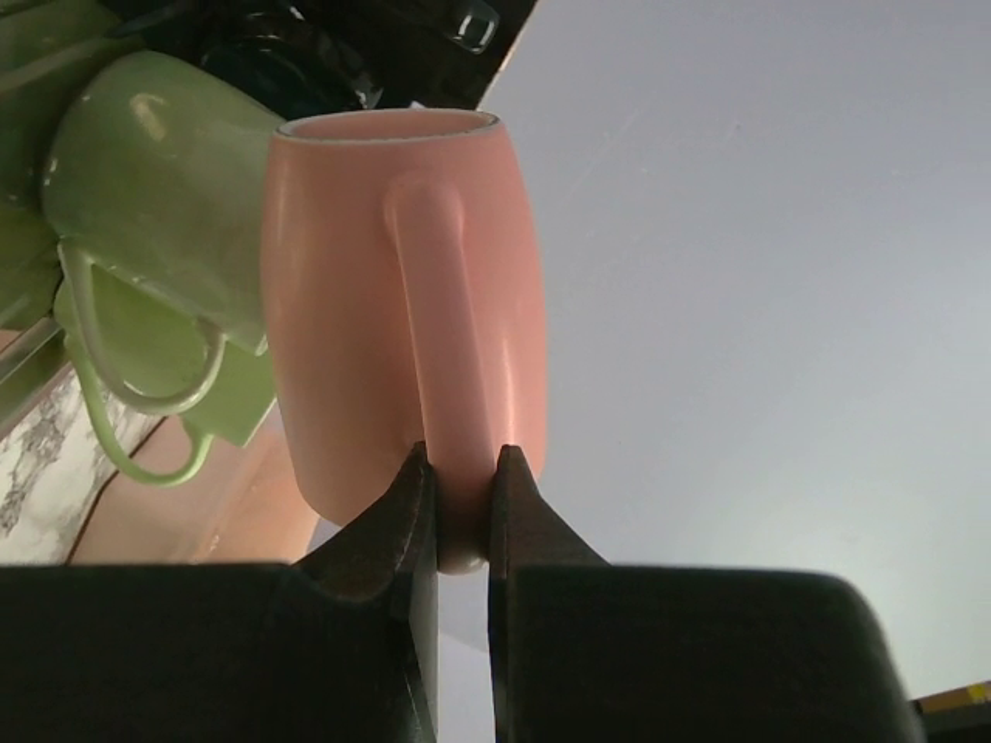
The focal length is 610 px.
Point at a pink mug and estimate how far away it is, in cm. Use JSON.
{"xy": [404, 290], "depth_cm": 12.4}
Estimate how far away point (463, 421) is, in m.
0.123
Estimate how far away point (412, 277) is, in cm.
12.4
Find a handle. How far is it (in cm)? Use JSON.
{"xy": [78, 263], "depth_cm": 22.0}
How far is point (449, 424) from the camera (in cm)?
12.3
